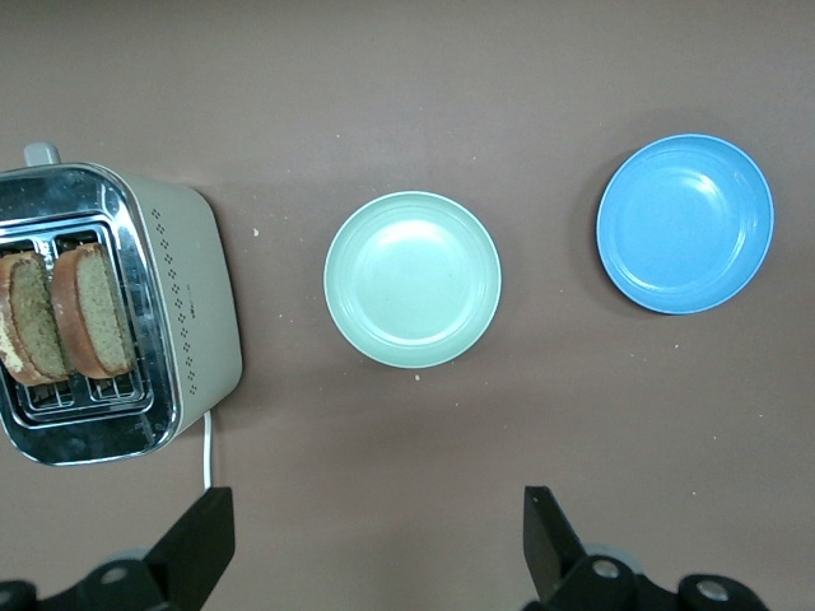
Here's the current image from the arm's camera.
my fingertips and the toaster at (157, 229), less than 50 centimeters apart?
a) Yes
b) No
a) Yes
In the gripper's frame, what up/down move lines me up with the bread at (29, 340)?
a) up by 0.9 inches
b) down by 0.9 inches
a) up by 0.9 inches
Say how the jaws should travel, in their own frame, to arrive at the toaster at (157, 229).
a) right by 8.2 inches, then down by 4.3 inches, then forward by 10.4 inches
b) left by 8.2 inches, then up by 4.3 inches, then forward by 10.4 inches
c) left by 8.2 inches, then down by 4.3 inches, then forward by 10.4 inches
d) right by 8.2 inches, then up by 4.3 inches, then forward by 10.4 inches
b) left by 8.2 inches, then up by 4.3 inches, then forward by 10.4 inches
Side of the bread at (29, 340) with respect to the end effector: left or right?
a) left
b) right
a) left
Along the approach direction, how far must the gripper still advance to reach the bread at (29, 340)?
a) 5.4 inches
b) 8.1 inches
b) 8.1 inches
